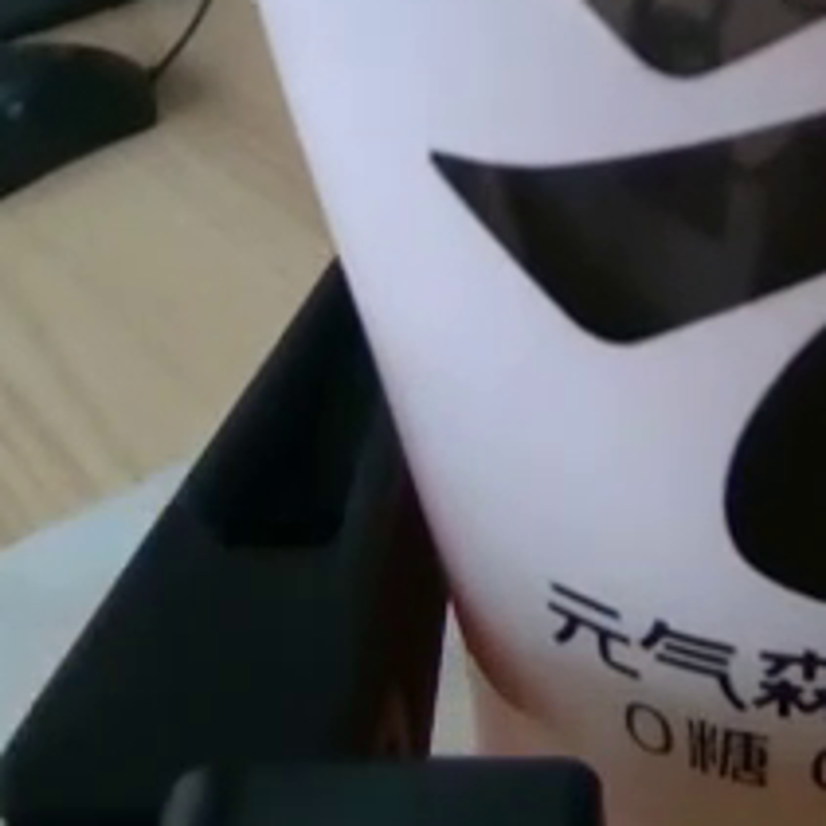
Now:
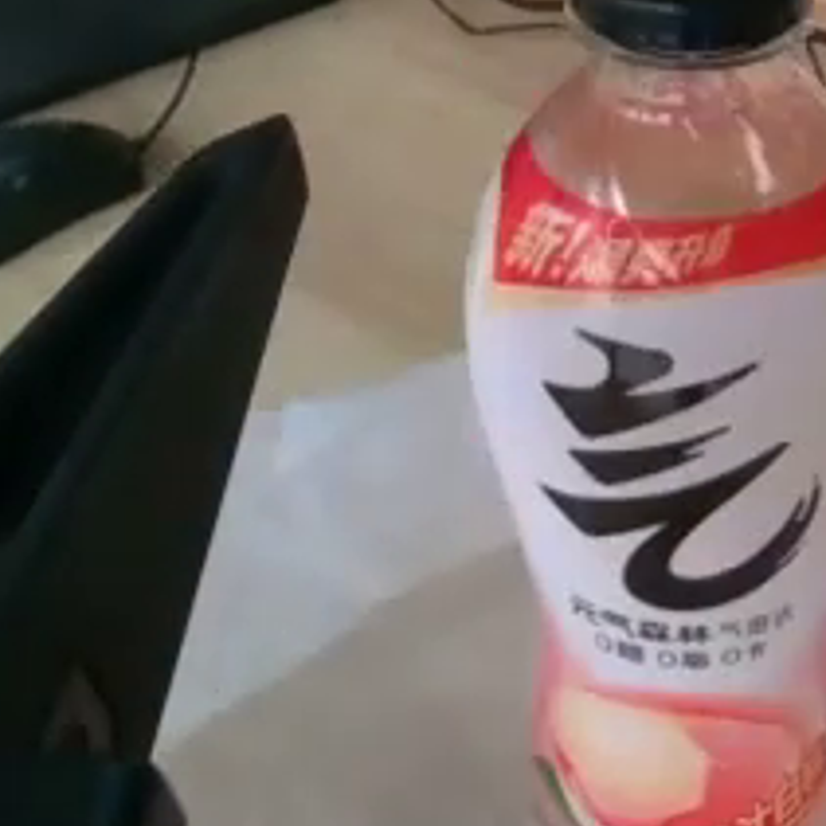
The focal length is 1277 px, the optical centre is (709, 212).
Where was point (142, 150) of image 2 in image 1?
[155, 79]
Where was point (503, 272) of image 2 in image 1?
moved
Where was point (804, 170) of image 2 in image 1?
moved
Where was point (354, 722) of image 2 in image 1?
hidden
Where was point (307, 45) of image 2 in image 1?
out of view
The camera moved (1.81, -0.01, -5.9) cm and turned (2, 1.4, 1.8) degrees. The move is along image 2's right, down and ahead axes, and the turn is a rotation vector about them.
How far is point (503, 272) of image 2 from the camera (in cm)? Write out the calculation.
Match in image 1: it moved, so can't triangulate
Estimated depth ≈ 14.8 cm
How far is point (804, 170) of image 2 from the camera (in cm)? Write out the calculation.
Match in image 1: it moved, so can't triangulate
Estimated depth ≈ 14.4 cm
